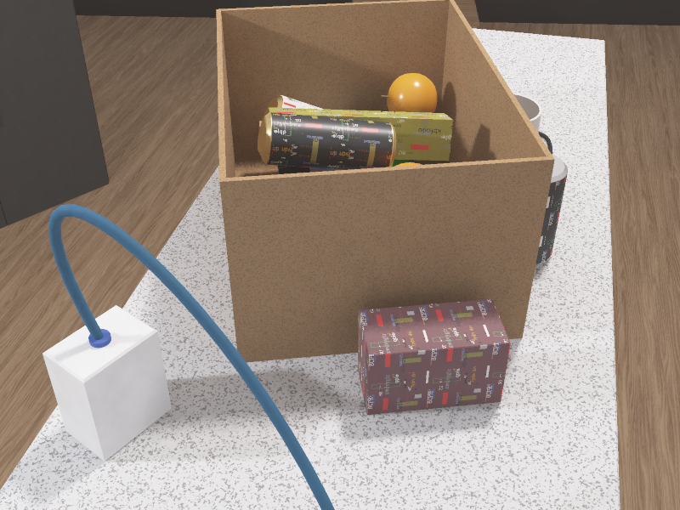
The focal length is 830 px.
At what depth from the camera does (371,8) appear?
105.4 centimetres

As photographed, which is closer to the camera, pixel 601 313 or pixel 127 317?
pixel 127 317

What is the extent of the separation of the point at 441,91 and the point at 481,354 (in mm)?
486

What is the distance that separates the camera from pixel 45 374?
2156 mm

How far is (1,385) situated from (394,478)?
1662 mm

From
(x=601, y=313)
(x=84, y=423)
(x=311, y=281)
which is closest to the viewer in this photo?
(x=84, y=423)

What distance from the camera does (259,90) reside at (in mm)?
1104

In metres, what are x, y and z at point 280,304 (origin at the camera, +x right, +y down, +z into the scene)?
(-0.058, 0.049, 0.815)

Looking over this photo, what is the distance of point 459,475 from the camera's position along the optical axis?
2.442ft

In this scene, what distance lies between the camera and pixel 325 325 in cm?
84.0

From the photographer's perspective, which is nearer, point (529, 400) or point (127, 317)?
point (127, 317)

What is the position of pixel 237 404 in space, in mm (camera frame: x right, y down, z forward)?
(-100, 145, 812)

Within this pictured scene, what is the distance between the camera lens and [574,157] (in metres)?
1.178

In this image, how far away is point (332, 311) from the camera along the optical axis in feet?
2.720

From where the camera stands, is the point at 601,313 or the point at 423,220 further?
the point at 601,313

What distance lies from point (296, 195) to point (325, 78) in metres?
0.408

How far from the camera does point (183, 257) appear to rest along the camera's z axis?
99.6cm

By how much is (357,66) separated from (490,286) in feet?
1.335

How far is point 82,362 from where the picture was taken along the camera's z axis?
0.709 metres

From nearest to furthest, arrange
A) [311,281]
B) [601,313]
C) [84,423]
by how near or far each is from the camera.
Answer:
[84,423] < [311,281] < [601,313]

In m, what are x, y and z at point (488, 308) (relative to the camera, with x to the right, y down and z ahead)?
(0.143, 0.051, 0.803)

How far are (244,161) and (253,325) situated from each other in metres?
0.395

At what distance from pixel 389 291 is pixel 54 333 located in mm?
1684
